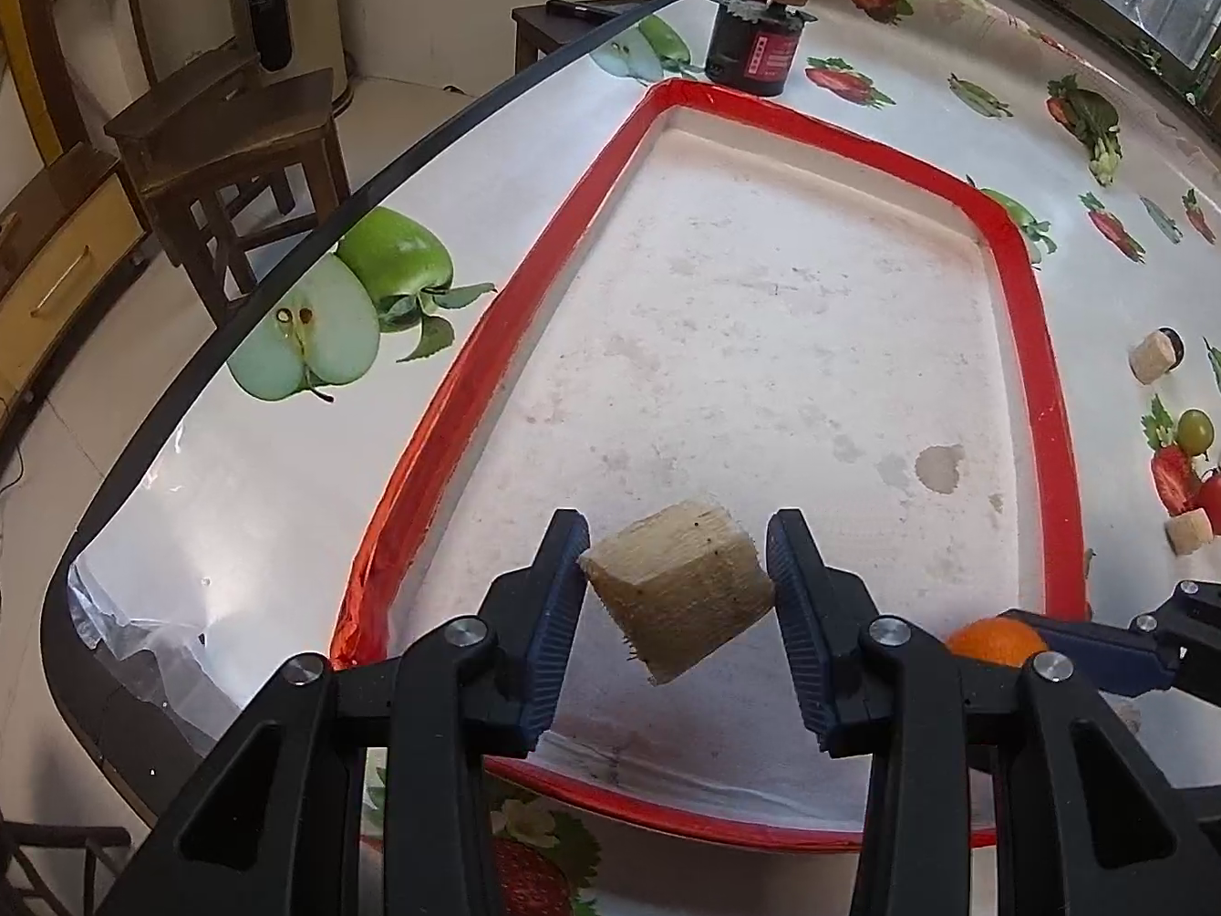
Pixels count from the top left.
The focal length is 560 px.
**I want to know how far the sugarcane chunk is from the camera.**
about 103 millimetres

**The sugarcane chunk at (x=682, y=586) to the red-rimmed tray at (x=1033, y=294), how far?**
about 226 millimetres

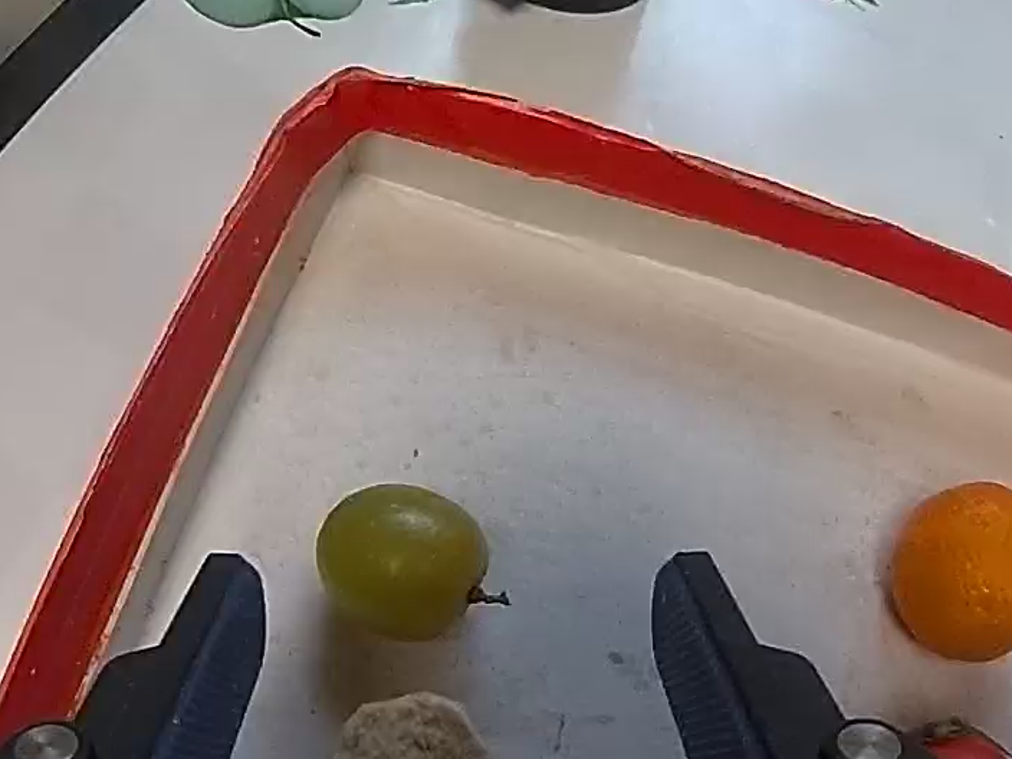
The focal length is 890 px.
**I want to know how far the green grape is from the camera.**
about 136 millimetres

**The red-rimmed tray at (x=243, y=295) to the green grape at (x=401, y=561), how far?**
about 60 millimetres

